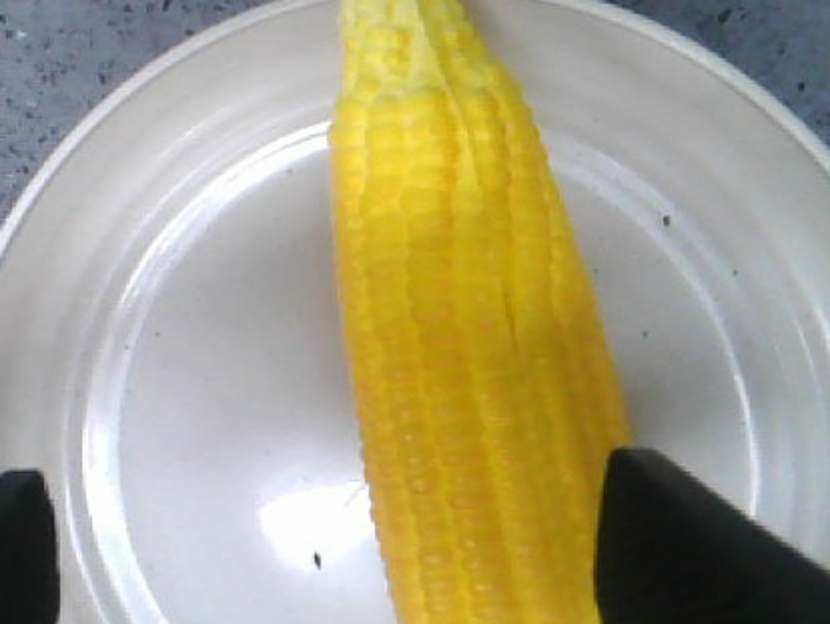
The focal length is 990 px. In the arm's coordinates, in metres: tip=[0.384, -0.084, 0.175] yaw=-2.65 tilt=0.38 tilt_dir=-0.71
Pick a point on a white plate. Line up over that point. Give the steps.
White plate: pixel (145, 356)
Going straight down, the gripper lands at: (369, 436)
Error right in the picture ≈ -0.053 m
Error up in the picture ≈ 0.008 m
Picture right, in the arm's axes = (cos(yaw), sin(yaw)) = (cos(-2.65), sin(-2.65)) = (-0.882, -0.472)
Picture up, in the arm's axes = (-sin(yaw), cos(yaw)) = (0.472, -0.882)
Move = error right × picture right + error up × picture up = -0.053 × (-0.882, -0.472) + 0.008 × (0.472, -0.882) = (0.051, 0.018) m
Target = tip + move = (0.384, -0.084) + (0.051, 0.018) = (0.435, -0.066) m
Length of the move = √(0.051² + 0.018²) = 0.054 m
Lined up before the move (within 0.02 m)? 0.054 ≥ 0.02, so no
